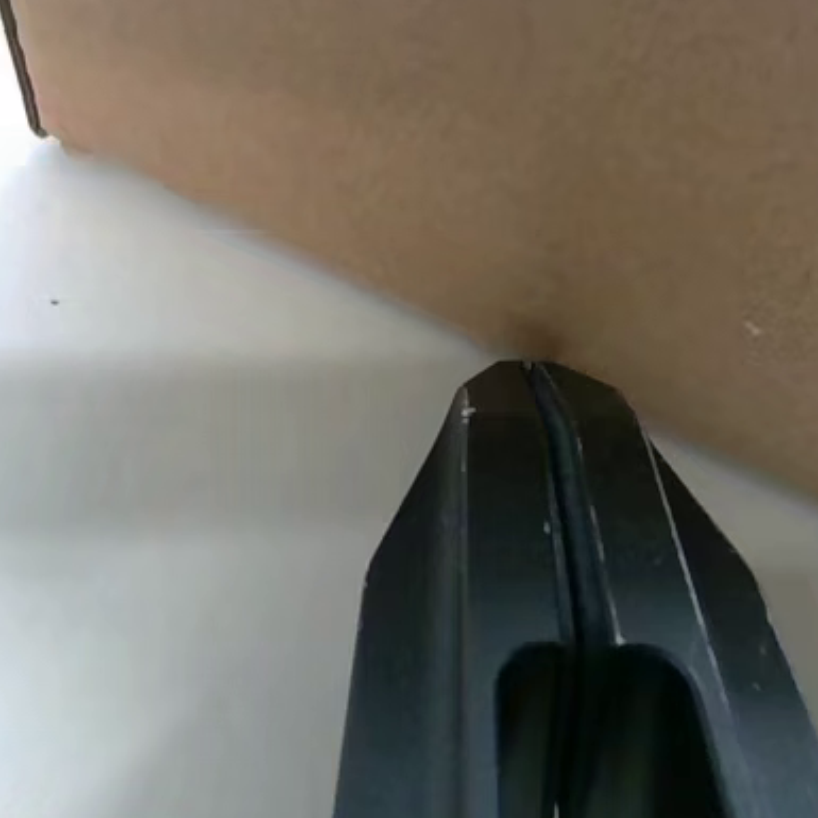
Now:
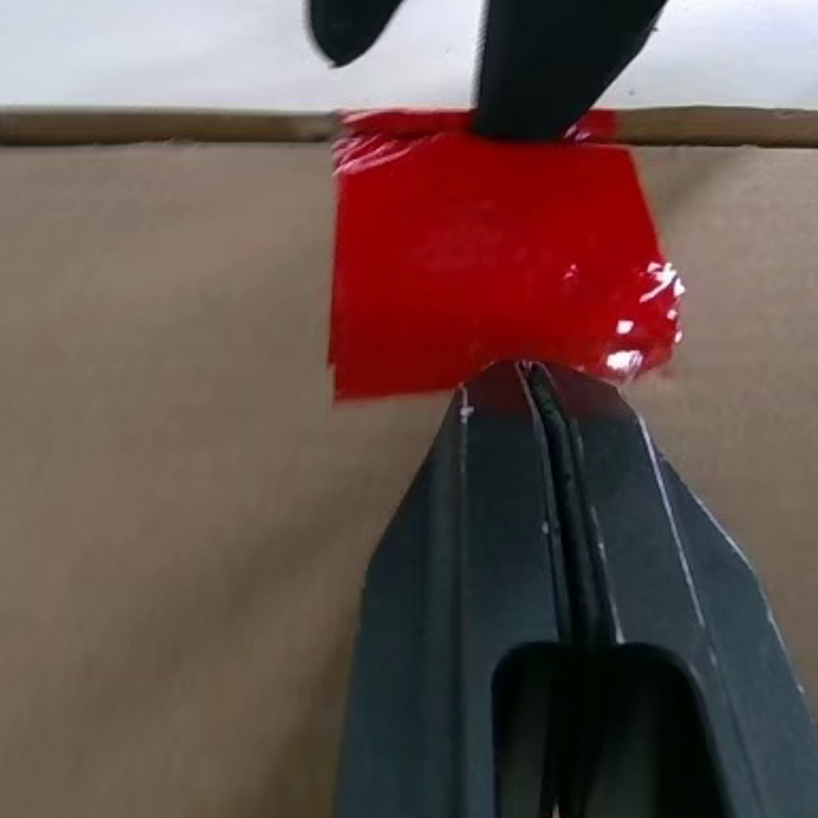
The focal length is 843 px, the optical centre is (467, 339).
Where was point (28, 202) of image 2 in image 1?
out of view
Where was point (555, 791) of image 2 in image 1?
on the gripper
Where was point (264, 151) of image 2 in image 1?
out of view
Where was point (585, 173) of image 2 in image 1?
out of view
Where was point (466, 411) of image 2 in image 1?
on the gripper
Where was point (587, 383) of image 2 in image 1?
on the gripper
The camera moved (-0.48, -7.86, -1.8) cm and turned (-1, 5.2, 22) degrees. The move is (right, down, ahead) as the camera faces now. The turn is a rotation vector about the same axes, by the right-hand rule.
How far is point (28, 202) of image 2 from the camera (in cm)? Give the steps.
In image 1: out of view, so can't triangulate
Depth ≈ 11.2 cm
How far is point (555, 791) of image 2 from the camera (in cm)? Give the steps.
In image 1: it moves with the camera, so can't triangulate
Depth ≈ 6.2 cm
